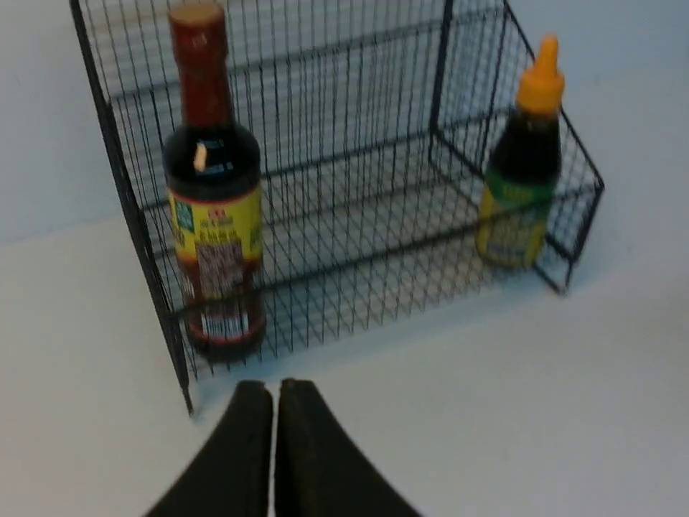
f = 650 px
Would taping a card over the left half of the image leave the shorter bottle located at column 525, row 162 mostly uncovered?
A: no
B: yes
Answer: B
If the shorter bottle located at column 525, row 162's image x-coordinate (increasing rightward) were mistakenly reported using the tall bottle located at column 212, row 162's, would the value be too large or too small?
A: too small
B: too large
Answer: A
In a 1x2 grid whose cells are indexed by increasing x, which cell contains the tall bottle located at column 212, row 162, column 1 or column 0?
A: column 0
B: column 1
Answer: A
